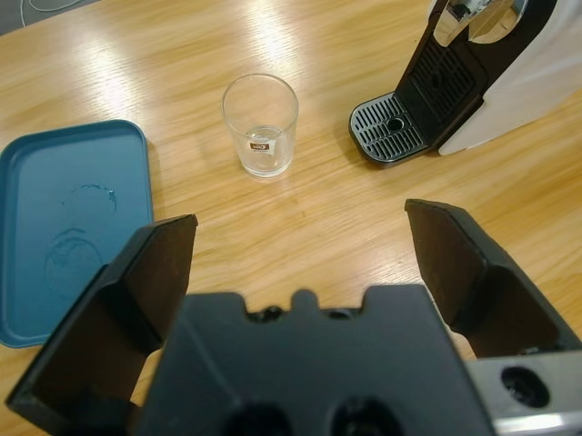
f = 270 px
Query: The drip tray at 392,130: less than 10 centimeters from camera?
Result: No.
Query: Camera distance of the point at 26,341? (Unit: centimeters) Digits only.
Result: 26.1
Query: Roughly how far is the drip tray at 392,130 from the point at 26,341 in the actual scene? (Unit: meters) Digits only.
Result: 0.450
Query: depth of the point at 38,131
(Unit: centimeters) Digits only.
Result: 32.0
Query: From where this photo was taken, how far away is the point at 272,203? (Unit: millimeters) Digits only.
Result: 314
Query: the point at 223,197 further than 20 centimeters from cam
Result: Yes.
